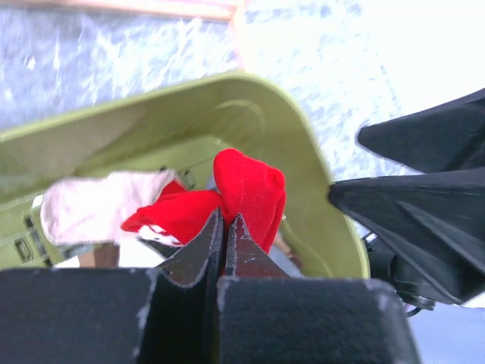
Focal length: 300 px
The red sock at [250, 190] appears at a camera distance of 152 millimetres.
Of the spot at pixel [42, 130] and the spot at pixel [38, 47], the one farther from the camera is the spot at pixel [38, 47].
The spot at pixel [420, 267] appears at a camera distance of 144 millimetres.
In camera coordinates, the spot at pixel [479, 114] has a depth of 166 millimetres.
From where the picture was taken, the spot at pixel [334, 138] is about 525 millimetres away.
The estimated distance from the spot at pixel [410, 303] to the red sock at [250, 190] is 372 millimetres.
